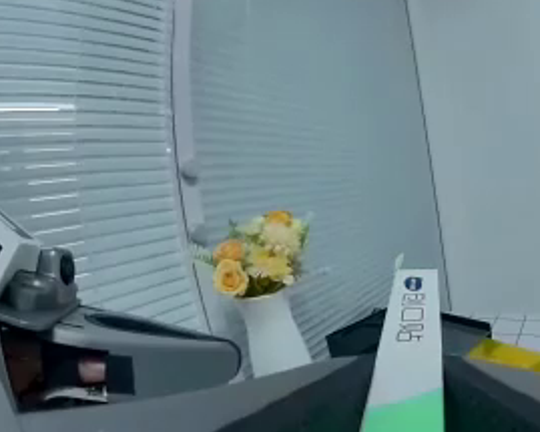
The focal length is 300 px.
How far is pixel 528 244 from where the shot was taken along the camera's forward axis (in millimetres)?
1033

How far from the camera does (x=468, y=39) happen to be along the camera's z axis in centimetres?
113.7

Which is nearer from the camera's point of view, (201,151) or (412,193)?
(201,151)

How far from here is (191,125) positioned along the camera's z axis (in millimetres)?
559

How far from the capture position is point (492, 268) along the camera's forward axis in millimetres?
1162

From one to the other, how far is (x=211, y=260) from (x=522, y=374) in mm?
386

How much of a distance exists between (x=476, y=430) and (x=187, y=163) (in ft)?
1.79

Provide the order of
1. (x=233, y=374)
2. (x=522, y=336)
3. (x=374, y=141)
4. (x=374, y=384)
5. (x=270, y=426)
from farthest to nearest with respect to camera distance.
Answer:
(x=374, y=141) > (x=522, y=336) > (x=233, y=374) > (x=374, y=384) > (x=270, y=426)

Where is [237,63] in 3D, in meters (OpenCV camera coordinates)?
(-0.086, -0.322, 0.650)

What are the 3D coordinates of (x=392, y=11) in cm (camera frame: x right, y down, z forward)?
(46.6, -92.9, 112.4)

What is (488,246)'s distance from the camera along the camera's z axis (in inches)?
45.85

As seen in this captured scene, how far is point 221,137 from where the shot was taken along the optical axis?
621mm

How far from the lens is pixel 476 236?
1.20 metres

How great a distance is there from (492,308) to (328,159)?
1.16m

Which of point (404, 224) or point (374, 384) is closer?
point (374, 384)

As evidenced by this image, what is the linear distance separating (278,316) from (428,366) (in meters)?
0.35

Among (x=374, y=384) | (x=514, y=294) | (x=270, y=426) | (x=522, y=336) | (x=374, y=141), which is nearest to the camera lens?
(x=270, y=426)

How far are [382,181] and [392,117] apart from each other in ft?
0.93

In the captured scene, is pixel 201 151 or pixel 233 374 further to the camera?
pixel 201 151

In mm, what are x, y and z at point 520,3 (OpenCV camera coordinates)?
(1092, -1083, 923)

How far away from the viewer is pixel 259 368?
1.450ft

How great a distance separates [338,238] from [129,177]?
515 mm

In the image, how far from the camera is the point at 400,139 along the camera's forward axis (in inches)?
42.17
